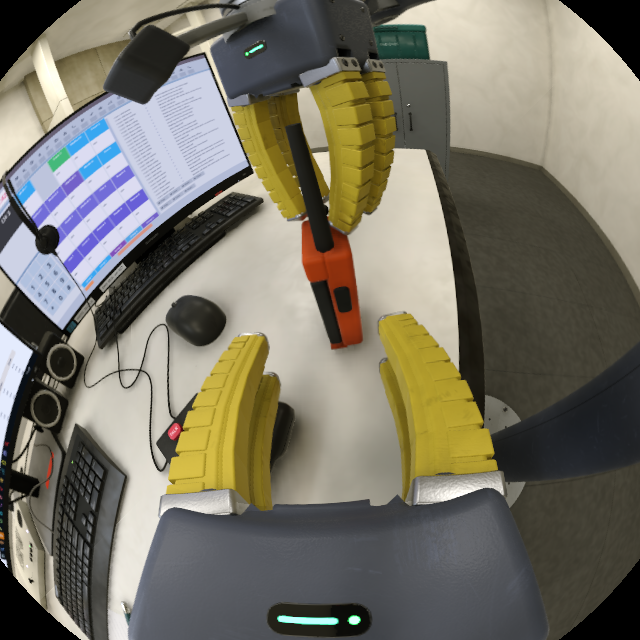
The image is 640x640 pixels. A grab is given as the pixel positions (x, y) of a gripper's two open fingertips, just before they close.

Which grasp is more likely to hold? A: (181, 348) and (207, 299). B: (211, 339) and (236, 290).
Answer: A

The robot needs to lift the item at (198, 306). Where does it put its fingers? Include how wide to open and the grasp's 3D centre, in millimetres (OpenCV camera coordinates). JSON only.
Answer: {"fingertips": [[178, 347], [215, 298]], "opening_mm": 87, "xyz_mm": [-168, 3, 299]}

